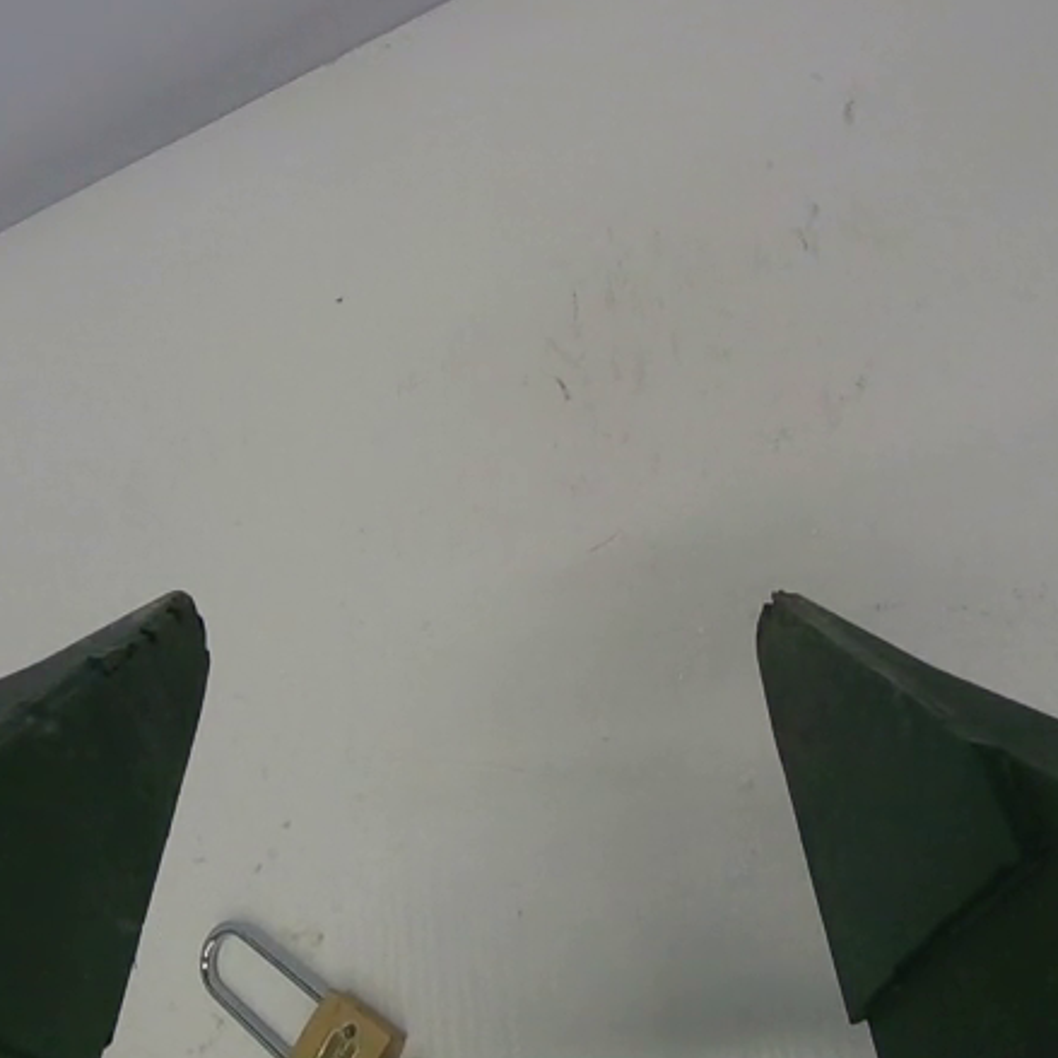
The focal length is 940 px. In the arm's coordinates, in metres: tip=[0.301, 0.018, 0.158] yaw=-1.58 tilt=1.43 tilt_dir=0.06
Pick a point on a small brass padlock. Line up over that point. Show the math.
Small brass padlock: pixel (348, 1039)
Going straight down, the gripper lands at: (714, 803)
Error right in the image ~ -0.109 m
Error up in the image ~ -0.057 m
Image right, in the arm's axes = (cos(yaw), sin(yaw)) = (cos(-1.58), sin(-1.58)) = (-0.009, -1.000)
Image up, in the arm's axes = (-sin(yaw), cos(yaw)) = (1.000, -0.009)
Move = error right * image right + error up * image up = -0.109 * (-0.009, -1.000) + (-0.057) * (1.000, -0.009) = (-0.056, 0.110) m
Goal = tip + move = (0.301, 0.018) + (-0.056, 0.110) = (0.245, 0.128) m
Length of the move = sqrt((-0.056)**2 + 0.110**2) = 0.123 m
Lined up to begin with (within 0.02 m)? 0.123 >= 0.02, so no
